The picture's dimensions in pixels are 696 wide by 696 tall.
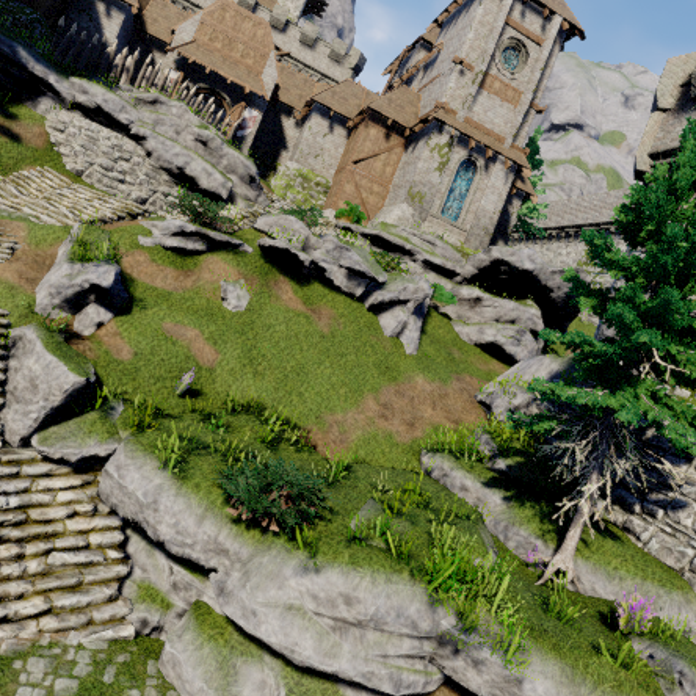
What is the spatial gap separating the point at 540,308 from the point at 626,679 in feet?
68.6

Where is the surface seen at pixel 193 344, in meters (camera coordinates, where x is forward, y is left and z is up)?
(14.66, 4.56, 0.17)

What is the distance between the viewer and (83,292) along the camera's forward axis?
1318 centimetres

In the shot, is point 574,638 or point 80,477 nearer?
point 574,638

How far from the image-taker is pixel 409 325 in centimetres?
2045

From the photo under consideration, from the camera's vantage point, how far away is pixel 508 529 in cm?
1242

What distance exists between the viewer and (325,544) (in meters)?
9.14

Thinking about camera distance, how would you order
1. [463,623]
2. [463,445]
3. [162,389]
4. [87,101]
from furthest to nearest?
1. [87,101]
2. [463,445]
3. [162,389]
4. [463,623]

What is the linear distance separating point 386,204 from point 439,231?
13.3 ft

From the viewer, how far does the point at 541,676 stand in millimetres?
7671

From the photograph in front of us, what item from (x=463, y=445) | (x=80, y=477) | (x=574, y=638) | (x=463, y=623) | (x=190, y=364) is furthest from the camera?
(x=463, y=445)

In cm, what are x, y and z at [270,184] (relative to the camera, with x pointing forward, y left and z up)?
(3115, 499, 1057)

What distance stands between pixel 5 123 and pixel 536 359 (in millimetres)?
22808

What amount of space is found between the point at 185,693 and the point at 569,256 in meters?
38.7

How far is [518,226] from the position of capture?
36482 mm

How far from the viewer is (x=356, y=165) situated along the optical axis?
29.8 metres

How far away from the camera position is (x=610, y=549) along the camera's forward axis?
11.8 meters

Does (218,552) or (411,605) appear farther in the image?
(218,552)

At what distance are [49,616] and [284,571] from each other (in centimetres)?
407

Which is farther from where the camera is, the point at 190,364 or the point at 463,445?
the point at 463,445

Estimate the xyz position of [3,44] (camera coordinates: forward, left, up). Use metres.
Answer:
(18.14, 13.33, 11.77)

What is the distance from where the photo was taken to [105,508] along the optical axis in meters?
10.4

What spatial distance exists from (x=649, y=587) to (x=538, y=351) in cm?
1571
